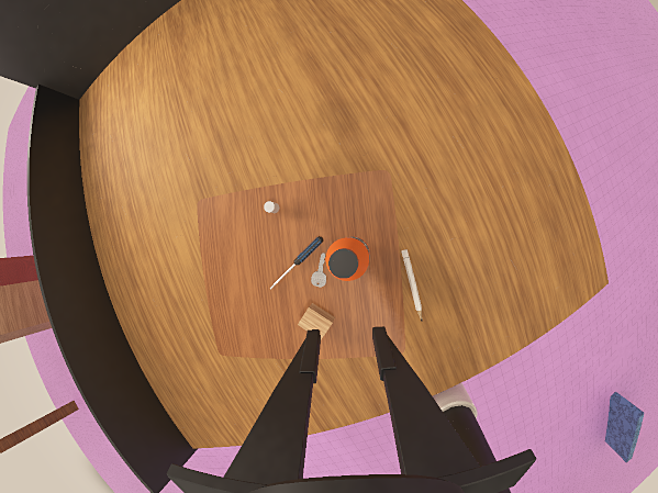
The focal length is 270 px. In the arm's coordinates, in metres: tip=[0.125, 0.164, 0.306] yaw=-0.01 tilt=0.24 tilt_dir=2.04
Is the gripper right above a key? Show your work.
Key: pixel (320, 273)
Where the gripper would land: (362, 275)
Gap right in the picture ≈ -0.064 m
Gap up in the picture ≈ 0.004 m
Picture right, in the arm's axes = (cos(yaw), sin(yaw)) = (cos(-0.01), sin(-0.01)) = (1.000, -0.010)
Picture up, in the arm's axes = (-sin(yaw), cos(yaw)) = (0.010, 1.000)
Move = gap right × picture right + gap up × picture up = -0.064 × (1.000, -0.010) + 0.004 × (0.010, 1.000) = (-0.064, 0.005) m
New position = tip + move = (0.125, 0.164) + (-0.064, 0.005) = (0.061, 0.169) m
Length of the move = √((-0.064)² + 0.005²) = 0.064 m
Lined up (within 0.02 m)? 0.064 ≥ 0.02, so no
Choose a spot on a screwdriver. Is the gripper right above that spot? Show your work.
Screwdriver: pixel (303, 256)
Where the gripper would land: (362, 275)
Gap right in the picture ≈ -0.086 m
Gap up in the picture ≈ 0.033 m
Picture right, in the arm's axes = (cos(yaw), sin(yaw)) = (cos(-0.01), sin(-0.01)) = (1.000, -0.010)
Picture up, in the arm's axes = (-sin(yaw), cos(yaw)) = (0.010, 1.000)
Move = gap right × picture right + gap up × picture up = -0.086 × (1.000, -0.010) + 0.033 × (0.010, 1.000) = (-0.086, 0.034) m
New position = tip + move = (0.125, 0.164) + (-0.086, 0.034) = (0.039, 0.198) m
Length of the move = √((-0.086)² + 0.034²) = 0.092 m
Lined up (within 0.02 m)? 0.092 ≥ 0.02, so no
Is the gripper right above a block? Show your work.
Block: pixel (316, 320)
Where the gripper would land: (362, 275)
Gap right in the picture ≈ -0.068 m
Gap up in the picture ≈ -0.063 m
Picture right, in the arm's axes = (cos(yaw), sin(yaw)) = (cos(-0.01), sin(-0.01)) = (1.000, -0.010)
Picture up, in the arm's axes = (-sin(yaw), cos(yaw)) = (0.010, 1.000)
Move = gap right × picture right + gap up × picture up = -0.068 × (1.000, -0.010) + (-0.063) × (0.010, 1.000) = (-0.069, -0.062) m
New position = tip + move = (0.125, 0.164) + (-0.069, -0.062) = (0.056, 0.102) m
Length of the move = √((-0.069)² + (-0.062)²) = 0.093 m
Lined up (within 0.02 m)? 0.093 ≥ 0.02, so no
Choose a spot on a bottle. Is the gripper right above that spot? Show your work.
Bottle: pixel (347, 259)
Where the gripper would land: (362, 275)
Gap right in the picture ≈ -0.006 m
Gap up in the picture ≈ 0.038 m
Picture right, in the arm's axes = (cos(yaw), sin(yaw)) = (cos(-0.01), sin(-0.01)) = (1.000, -0.010)
Picture up, in the arm's axes = (-sin(yaw), cos(yaw)) = (0.010, 1.000)
Move = gap right × picture right + gap up × picture up = -0.006 × (1.000, -0.010) + 0.038 × (0.010, 1.000) = (-0.006, 0.038) m
New position = tip + move = (0.125, 0.164) + (-0.006, 0.038) = (0.119, 0.202) m
Length of the move = √((-0.006)² + 0.038²) = 0.038 m
Lined up (within 0.02 m)? 0.038 ≥ 0.02, so no
